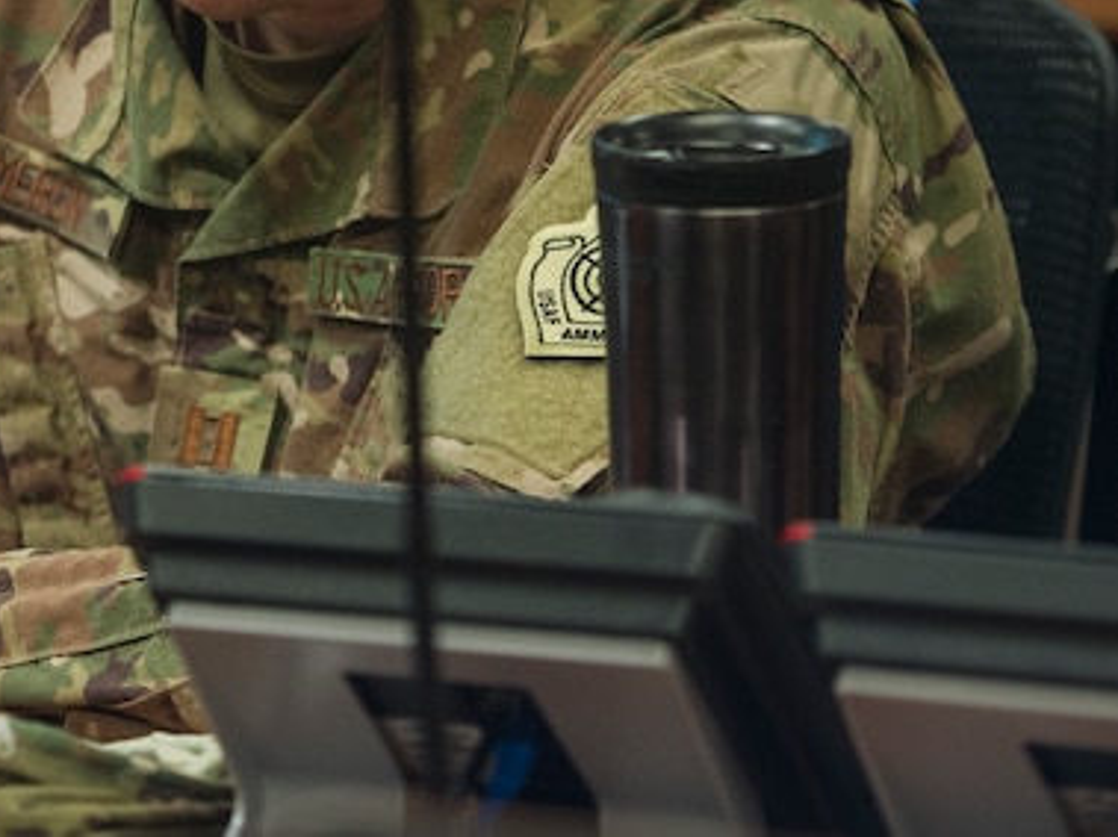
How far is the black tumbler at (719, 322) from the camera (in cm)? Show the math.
Edge pixels: (784, 114), (771, 532)
Physical span ≈ 14.5 cm
Span in the image = √((784 − 771)² + (532 − 114)²) = 418 px
Focal length ≈ 11980 px
Distance = focal length × physical span ÷ span in the image = 11980 × 14.5 ÷ 418 = 415.6 cm
